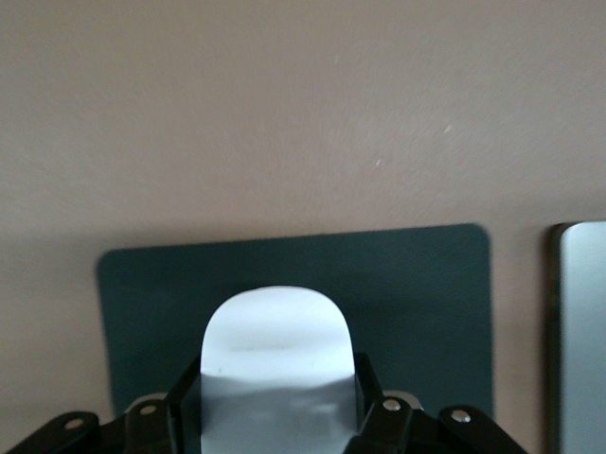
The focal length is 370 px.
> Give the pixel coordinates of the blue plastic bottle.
I'd need a view that shows the blue plastic bottle, and this one doesn't.
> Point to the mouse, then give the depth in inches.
(276,355), 6 in
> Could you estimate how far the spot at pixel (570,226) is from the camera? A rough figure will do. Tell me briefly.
About 8 in from the camera.
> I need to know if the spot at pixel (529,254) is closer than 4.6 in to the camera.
Nope.
